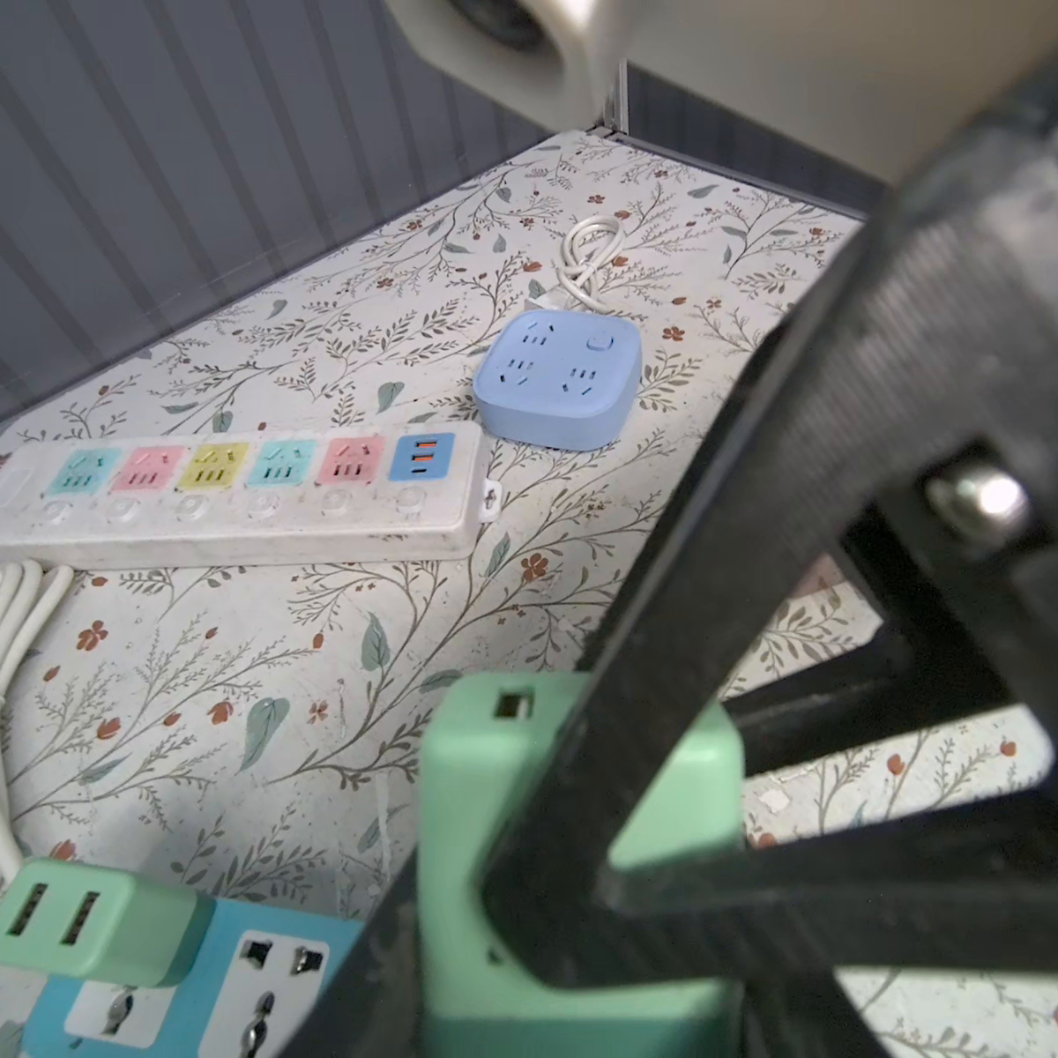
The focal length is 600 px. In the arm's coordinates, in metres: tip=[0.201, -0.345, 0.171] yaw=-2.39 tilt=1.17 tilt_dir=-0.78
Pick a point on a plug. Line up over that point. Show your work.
Plug: at (465, 778)
Where the gripper would land: (573, 873)
Gap right in the image ≈ -0.009 m
Gap up in the image ≈ 0.003 m
Image right, in the arm's axes = (cos(yaw), sin(yaw)) = (cos(-2.39), sin(-2.39)) = (-0.731, -0.683)
Image up, in the arm's axes = (-sin(yaw), cos(yaw)) = (0.683, -0.731)
Move = gap right × image right + gap up × image up = -0.009 × (-0.731, -0.683) + 0.003 × (0.683, -0.731) = (0.009, 0.004) m
New position = tip + move = (0.201, -0.345) + (0.009, 0.004) = (0.210, -0.341) m
Distance to move = √(0.009² + 0.004²) = 0.010 m
Lined up before moving (within 0.02 m)? 0.010 < 0.02, so yes
